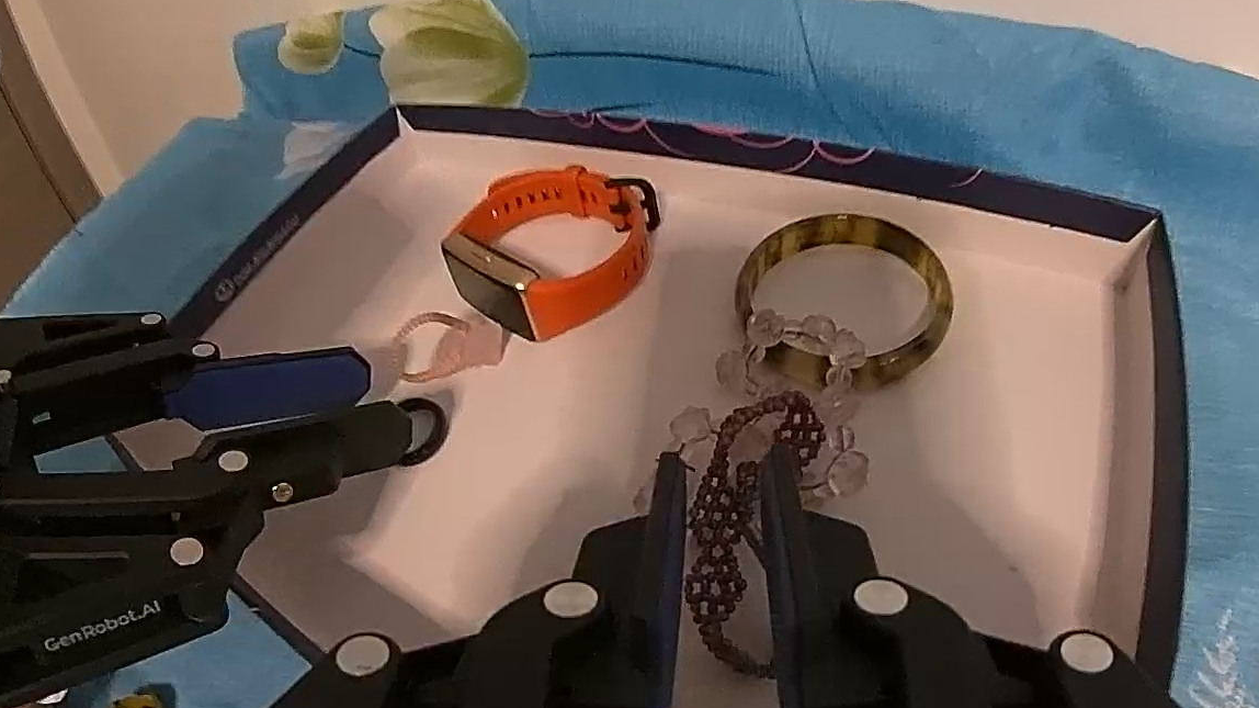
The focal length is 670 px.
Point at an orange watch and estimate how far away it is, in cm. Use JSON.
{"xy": [535, 306], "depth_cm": 18.5}
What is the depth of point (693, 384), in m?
0.18
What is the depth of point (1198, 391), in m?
0.15
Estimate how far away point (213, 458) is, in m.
0.11
